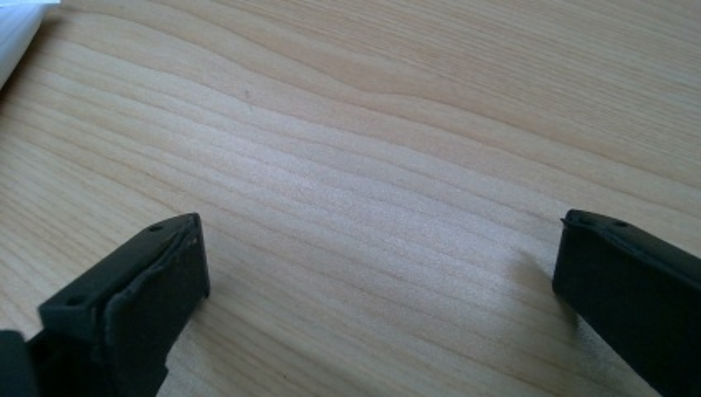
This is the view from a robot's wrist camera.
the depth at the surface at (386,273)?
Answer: 3.9 in
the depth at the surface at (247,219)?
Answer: 4.1 in
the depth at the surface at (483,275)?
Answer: 3.8 in
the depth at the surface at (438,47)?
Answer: 5.4 in
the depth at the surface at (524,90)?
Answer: 5.1 in
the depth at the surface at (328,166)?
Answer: 4.5 in
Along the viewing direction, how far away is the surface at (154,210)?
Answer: 4.2 in
